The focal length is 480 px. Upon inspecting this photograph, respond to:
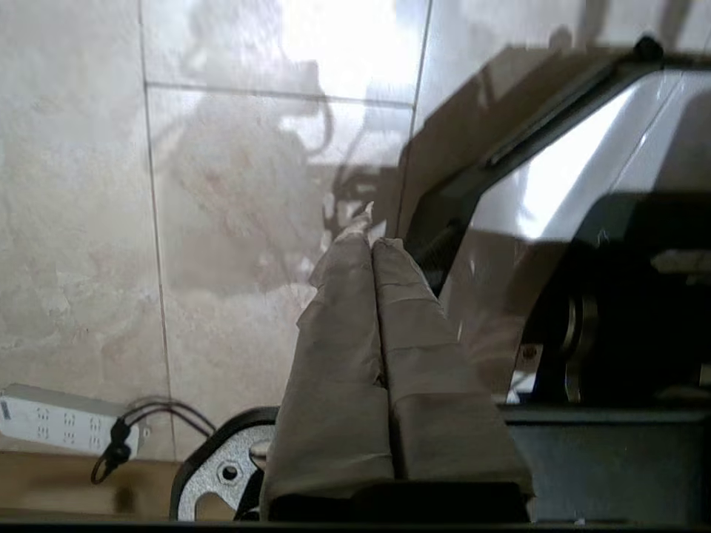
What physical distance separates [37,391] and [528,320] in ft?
2.520

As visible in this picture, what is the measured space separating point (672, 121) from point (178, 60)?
509 mm

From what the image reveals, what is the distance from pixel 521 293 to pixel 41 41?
0.607 m

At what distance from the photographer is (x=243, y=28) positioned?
21.82 inches

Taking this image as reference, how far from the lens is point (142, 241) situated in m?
0.662

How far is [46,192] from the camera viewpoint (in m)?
0.625

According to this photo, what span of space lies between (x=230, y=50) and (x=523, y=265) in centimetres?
41.4

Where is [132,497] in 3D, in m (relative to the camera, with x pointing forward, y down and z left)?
(0.801, 0.401, 0.387)

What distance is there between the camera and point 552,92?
0.605m

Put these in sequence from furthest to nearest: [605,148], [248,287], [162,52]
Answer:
[248,287], [162,52], [605,148]

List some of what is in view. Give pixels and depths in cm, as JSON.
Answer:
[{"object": "white power strip", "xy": [62, 420], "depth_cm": 76.1}]

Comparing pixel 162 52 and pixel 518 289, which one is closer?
pixel 518 289

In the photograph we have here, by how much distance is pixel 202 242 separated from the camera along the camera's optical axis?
0.667 metres

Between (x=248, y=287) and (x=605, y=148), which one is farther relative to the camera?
(x=248, y=287)

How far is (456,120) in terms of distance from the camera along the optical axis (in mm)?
612

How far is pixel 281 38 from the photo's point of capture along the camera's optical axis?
22.10 inches

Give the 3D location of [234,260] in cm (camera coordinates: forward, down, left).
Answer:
(68.0, -1.0, 17.5)

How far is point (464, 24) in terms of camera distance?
566 mm
